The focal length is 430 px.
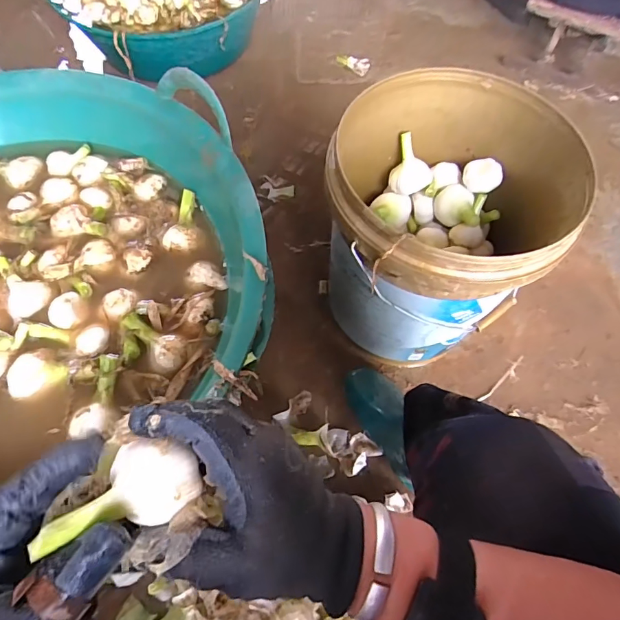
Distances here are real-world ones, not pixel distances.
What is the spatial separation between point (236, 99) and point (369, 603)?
1.131 meters

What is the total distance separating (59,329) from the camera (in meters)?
0.480

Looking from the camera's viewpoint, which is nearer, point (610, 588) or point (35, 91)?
point (610, 588)

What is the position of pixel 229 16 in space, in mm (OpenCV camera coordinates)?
(-188, -684, 1001)

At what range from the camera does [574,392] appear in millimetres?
867

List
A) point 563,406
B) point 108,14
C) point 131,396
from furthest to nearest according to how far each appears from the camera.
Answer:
point 108,14 → point 563,406 → point 131,396

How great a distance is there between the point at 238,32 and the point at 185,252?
2.687ft

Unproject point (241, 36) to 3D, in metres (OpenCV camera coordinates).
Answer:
(-0.174, -0.694, 1.090)

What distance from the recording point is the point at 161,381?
455 millimetres

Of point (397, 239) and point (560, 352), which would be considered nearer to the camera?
point (397, 239)

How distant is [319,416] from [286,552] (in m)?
0.556

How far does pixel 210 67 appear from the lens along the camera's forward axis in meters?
1.119

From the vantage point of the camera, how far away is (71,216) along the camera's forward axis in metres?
0.540

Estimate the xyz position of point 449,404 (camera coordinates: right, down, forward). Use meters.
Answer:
(0.158, 0.106, 0.483)

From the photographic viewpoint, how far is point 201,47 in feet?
3.430

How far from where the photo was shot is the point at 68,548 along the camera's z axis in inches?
7.52

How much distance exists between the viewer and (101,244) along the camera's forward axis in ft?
1.731

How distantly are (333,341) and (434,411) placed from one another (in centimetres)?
32.5

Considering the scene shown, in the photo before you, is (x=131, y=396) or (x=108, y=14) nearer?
(x=131, y=396)

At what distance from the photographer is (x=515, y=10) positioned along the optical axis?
1.471 m

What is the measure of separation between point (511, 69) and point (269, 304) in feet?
4.050

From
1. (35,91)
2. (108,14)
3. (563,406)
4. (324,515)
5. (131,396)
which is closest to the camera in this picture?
(324,515)

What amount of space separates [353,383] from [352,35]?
1145 mm
